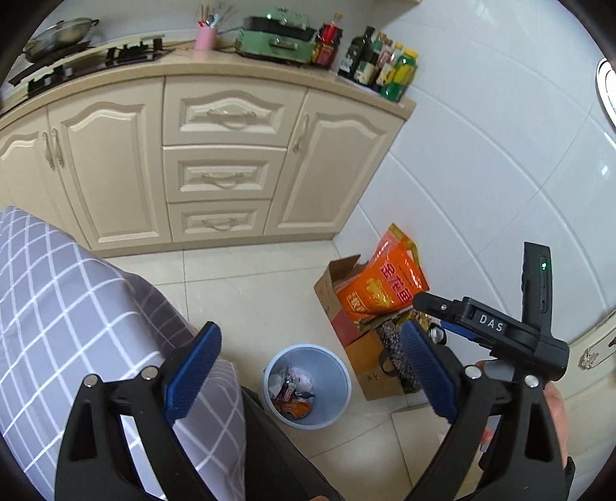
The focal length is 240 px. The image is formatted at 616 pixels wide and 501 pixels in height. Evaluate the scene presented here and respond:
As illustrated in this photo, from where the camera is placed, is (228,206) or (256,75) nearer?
(256,75)

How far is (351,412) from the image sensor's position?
783mm

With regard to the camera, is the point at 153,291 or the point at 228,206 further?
the point at 228,206

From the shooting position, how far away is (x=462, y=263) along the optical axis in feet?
2.087

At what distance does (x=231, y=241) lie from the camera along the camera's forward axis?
3.302 ft

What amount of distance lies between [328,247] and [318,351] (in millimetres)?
699

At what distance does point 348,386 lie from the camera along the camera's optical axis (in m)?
0.595

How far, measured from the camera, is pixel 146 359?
0.122 meters

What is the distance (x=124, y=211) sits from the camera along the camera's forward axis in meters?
0.642

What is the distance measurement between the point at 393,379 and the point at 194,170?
91.8cm

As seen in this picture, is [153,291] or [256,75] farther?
[256,75]

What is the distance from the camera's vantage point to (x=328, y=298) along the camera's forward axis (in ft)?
3.099

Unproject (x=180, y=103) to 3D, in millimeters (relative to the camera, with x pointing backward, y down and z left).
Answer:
(-456, -406, 339)

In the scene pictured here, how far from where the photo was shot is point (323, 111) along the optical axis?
0.631 metres

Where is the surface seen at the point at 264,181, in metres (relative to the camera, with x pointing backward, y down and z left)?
(-0.793, -0.270, 0.159)

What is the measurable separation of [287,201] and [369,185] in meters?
0.362

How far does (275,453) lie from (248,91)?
2.519ft
